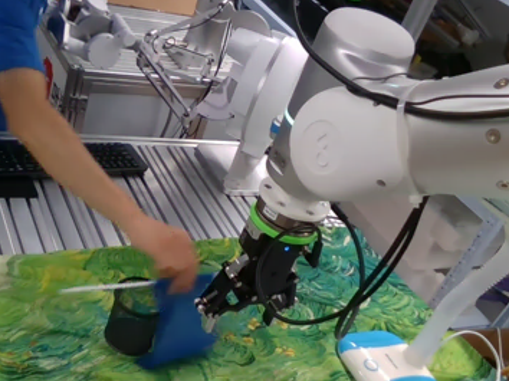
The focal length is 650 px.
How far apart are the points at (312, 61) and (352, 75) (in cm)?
6.8
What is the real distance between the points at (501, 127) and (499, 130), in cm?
0.2
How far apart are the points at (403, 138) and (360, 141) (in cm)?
3.8
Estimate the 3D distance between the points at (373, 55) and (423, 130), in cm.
16.4
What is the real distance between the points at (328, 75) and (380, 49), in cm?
6.1
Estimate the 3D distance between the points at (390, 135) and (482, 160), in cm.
7.4
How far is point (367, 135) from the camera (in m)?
0.518
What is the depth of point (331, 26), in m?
0.659
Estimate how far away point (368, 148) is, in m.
0.519
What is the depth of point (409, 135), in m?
0.492
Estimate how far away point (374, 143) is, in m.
0.515
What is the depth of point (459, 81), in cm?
47.8
